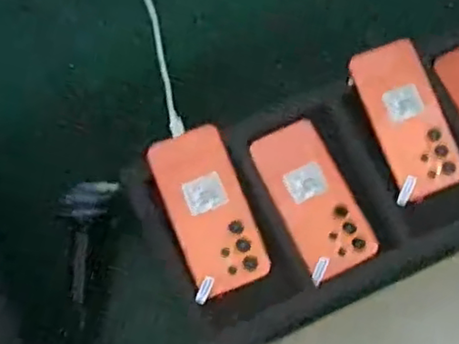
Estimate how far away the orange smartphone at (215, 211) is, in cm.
65.5
